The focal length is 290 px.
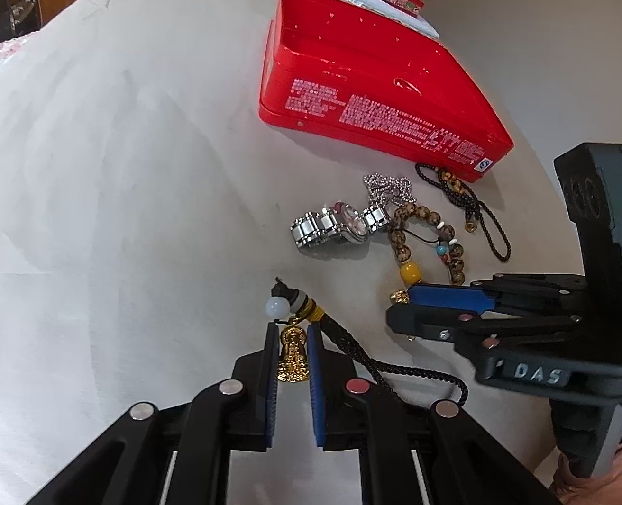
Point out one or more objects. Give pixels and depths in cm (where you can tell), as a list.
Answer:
- red tin tray [368,108]: 20.0 cm
- white bead [277,307]: 12.2 cm
- black braided cord [368,354]
- white table [79,194]: 13.5 cm
- gold figure pendant [292,354]: 11.5 cm

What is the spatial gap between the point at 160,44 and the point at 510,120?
0.691m

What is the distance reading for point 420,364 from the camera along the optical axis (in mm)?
166

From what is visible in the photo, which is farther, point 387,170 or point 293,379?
point 387,170

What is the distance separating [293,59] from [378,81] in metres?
0.061

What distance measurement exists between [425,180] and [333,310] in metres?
0.159

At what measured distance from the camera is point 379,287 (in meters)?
0.180

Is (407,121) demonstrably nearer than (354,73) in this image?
No

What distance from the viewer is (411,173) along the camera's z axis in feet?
0.805

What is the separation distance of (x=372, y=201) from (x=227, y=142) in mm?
113

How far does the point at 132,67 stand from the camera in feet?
0.638

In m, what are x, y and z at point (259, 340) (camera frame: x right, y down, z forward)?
(-0.026, 0.045, 0.141)

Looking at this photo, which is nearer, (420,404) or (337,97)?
(420,404)

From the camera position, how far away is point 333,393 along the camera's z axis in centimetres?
7.8

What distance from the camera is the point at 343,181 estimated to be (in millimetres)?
209

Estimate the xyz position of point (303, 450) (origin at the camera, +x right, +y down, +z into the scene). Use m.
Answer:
(-0.002, 0.100, 0.123)

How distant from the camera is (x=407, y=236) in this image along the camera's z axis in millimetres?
208

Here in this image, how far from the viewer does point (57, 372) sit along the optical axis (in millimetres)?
94
